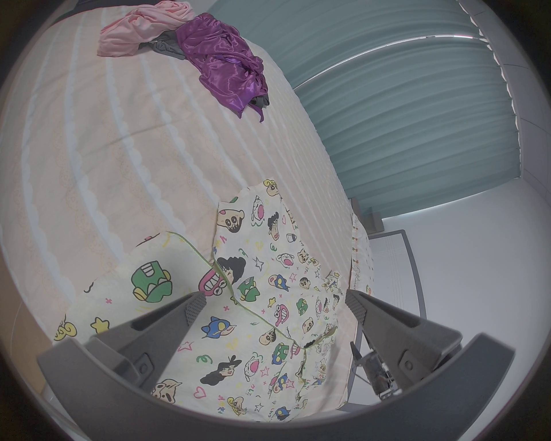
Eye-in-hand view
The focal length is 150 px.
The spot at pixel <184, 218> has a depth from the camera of 18.9 cm.
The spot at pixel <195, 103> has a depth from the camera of 23.2 cm.
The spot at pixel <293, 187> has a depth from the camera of 46.1 cm.
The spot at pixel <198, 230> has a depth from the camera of 20.1 cm.
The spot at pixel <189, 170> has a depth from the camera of 20.8 cm.
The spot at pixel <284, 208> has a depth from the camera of 36.9 cm.
